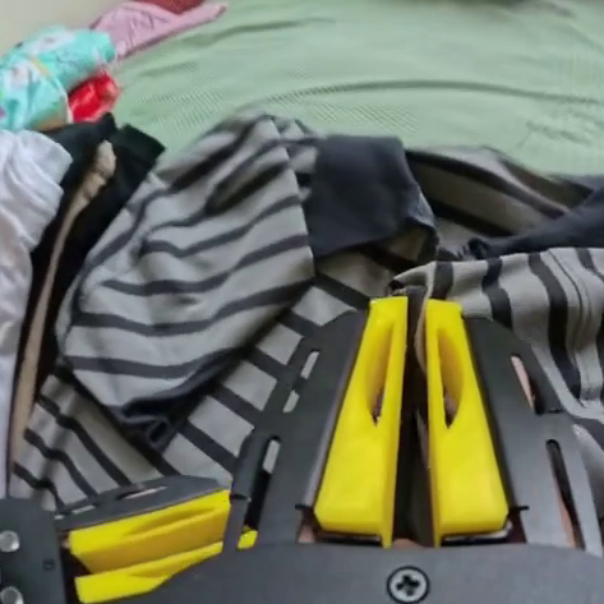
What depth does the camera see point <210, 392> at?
9.6 in.
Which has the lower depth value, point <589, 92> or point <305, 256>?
Point <305, 256>.
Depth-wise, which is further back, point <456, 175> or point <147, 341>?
Point <147, 341>.
